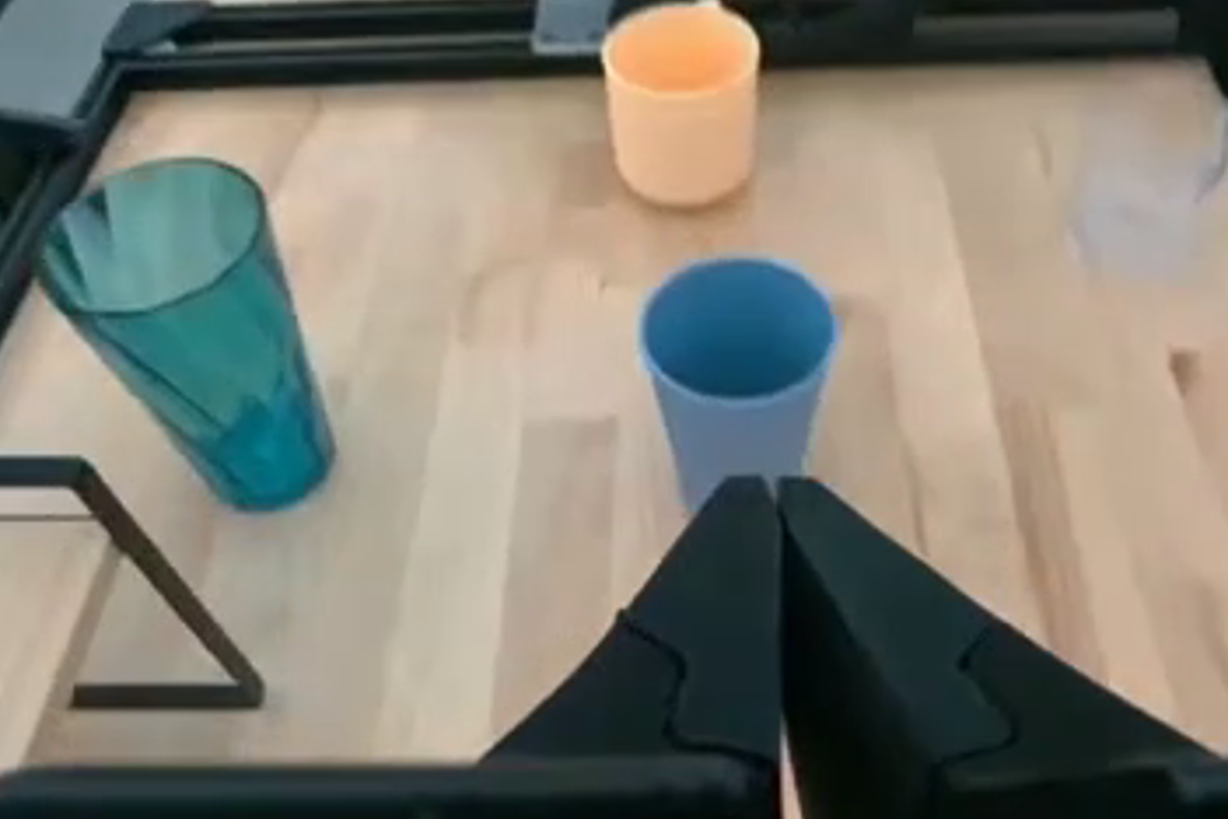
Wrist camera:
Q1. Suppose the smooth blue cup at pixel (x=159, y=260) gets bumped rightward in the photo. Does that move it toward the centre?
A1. yes

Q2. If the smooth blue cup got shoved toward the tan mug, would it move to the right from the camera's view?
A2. yes

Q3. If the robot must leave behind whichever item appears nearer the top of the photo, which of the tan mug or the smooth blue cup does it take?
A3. the smooth blue cup

